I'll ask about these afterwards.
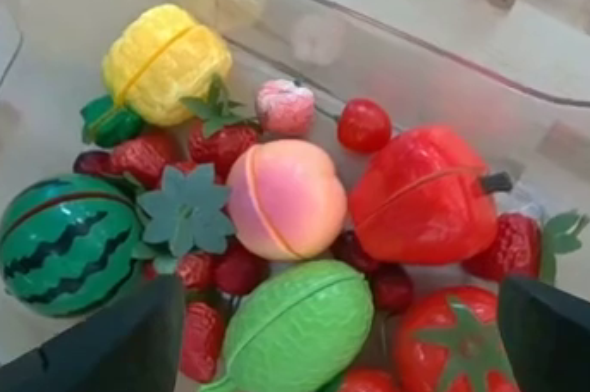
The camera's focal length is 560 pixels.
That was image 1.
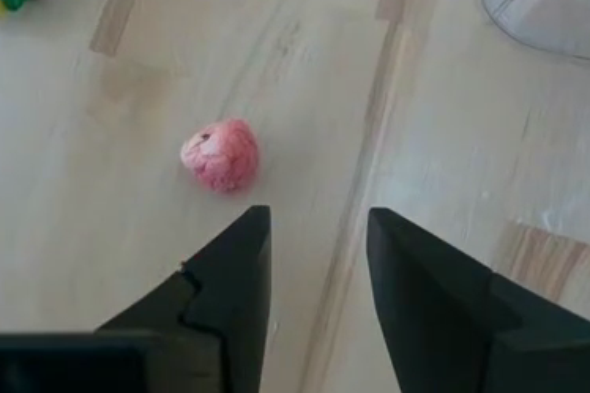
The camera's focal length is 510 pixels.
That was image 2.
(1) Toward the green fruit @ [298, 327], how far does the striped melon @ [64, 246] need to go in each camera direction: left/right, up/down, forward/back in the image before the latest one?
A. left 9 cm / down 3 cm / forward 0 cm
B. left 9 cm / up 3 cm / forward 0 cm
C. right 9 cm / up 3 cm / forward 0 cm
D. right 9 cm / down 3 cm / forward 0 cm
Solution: D.
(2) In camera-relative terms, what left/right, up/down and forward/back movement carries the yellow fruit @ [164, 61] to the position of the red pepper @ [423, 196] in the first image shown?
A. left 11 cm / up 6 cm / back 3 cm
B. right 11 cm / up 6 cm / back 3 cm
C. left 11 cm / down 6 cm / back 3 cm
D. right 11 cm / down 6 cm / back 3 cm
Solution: D.
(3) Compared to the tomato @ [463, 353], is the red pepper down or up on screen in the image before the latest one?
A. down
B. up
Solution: B.
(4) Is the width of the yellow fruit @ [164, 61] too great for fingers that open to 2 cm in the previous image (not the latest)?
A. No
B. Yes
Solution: B.
